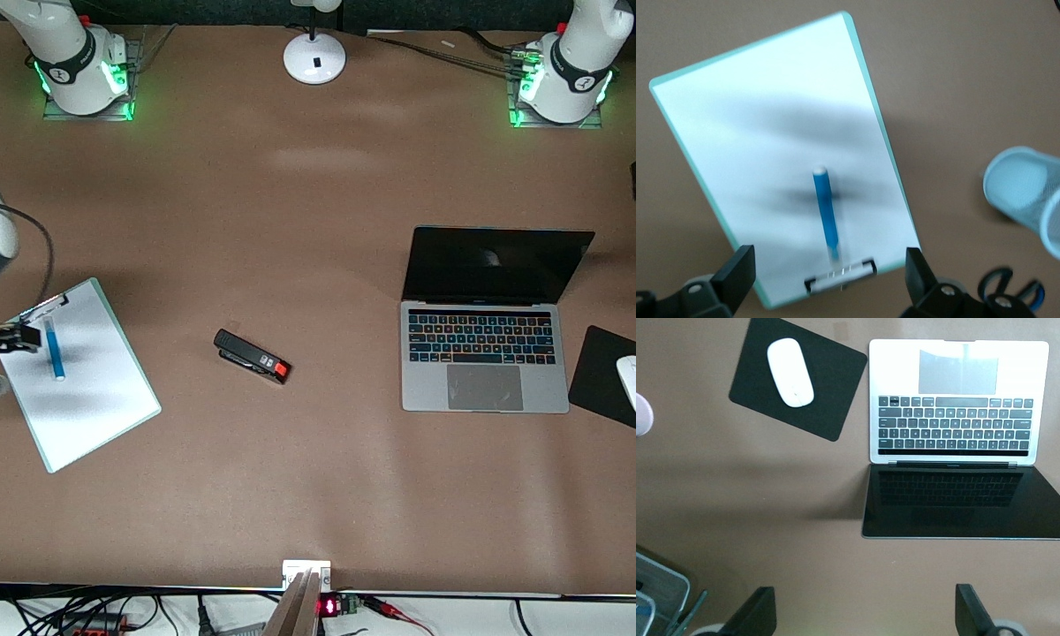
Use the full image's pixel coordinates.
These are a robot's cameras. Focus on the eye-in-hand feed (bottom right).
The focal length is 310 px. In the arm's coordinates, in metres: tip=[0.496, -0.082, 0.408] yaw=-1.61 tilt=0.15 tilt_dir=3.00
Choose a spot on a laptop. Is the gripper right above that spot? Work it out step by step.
Laptop: pixel (959, 434)
Going straight down, the gripper lands at: (883, 457)
Offset right in the image ≈ 0.136 m
Offset up in the image ≈ 0.039 m
Image right, in the arm's axes = (cos(yaw), sin(yaw)) = (cos(-1.61), sin(-1.61)) = (-0.039, -0.999)
Image up, in the arm's axes = (-sin(yaw), cos(yaw)) = (0.999, -0.039)
Move = offset right × image right + offset up × image up = 0.136 × (-0.039, -0.999) + 0.039 × (0.999, -0.039) = (0.034, -0.137) m
Goal = tip + move = (0.496, -0.082) + (0.034, -0.137) = (0.530, -0.219) m
Distance to move = √(0.034² + (-0.137)²) = 0.141 m
Lined up (within 0.02 m)? 0.141 ≥ 0.02, so no
